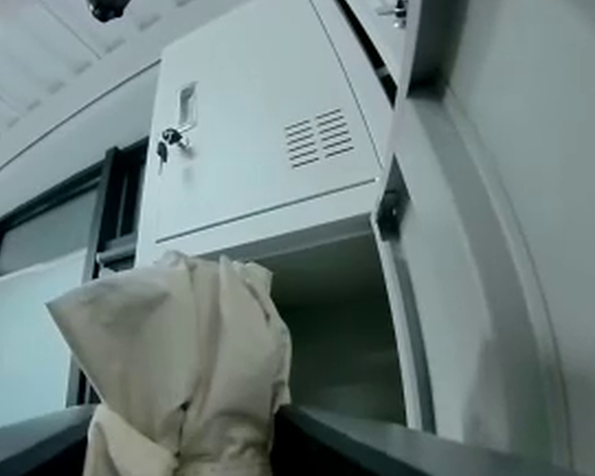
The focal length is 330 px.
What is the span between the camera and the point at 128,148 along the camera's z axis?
186.8 centimetres

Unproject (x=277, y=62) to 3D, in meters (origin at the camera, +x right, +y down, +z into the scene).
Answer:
(-0.018, -0.230, 0.408)

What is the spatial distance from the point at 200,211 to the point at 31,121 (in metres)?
2.196

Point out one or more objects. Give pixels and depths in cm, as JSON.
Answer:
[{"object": "crumpled beige cloth", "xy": [178, 474], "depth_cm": 8.8}]

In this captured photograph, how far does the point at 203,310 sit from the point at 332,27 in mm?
432

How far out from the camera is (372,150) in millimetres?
310

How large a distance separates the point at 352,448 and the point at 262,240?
0.809 feet

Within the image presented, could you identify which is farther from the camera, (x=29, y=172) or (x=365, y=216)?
(x=29, y=172)

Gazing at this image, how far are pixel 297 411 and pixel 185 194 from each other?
12.57 inches

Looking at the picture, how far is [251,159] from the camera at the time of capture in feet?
1.168

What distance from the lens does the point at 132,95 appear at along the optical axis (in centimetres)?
153.7

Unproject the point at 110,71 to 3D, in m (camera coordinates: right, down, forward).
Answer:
(-0.971, -0.934, 1.486)

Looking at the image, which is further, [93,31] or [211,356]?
[93,31]

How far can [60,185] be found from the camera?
200.5cm

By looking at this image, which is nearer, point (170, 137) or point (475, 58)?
point (475, 58)

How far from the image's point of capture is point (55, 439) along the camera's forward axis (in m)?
0.061

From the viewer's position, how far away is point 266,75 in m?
0.404

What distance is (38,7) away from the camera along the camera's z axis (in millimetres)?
1107
